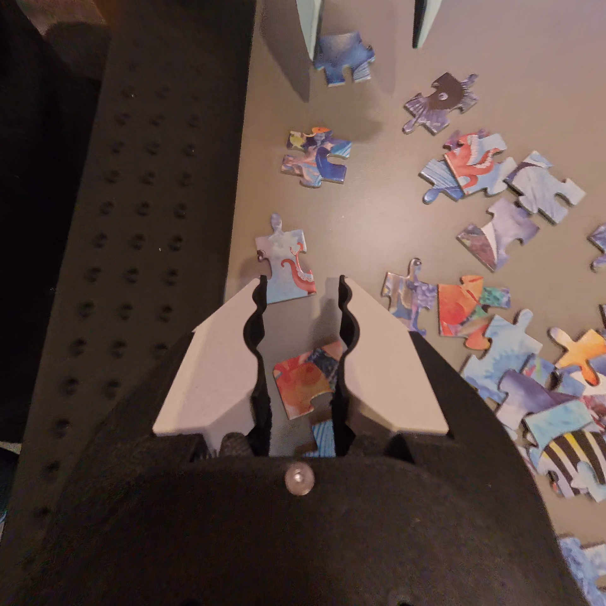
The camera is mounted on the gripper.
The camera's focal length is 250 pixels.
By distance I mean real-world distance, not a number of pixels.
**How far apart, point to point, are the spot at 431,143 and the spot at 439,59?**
3.0 inches.

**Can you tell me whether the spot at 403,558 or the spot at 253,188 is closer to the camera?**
The spot at 403,558.

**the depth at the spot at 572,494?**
5.7 inches.

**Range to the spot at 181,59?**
7.0 inches.

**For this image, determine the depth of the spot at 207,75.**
7.0 inches.

